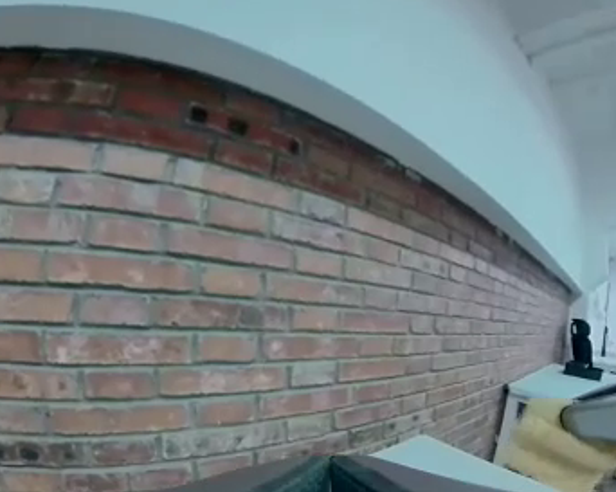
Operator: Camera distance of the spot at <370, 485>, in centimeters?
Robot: 6.3 cm
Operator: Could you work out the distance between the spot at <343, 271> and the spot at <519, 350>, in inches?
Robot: 49.8 in
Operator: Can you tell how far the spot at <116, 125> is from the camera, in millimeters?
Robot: 411 mm
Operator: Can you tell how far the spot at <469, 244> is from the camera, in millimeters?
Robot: 900 mm
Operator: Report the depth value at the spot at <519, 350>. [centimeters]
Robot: 113.5 cm
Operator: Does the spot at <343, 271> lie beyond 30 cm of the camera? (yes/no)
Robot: yes
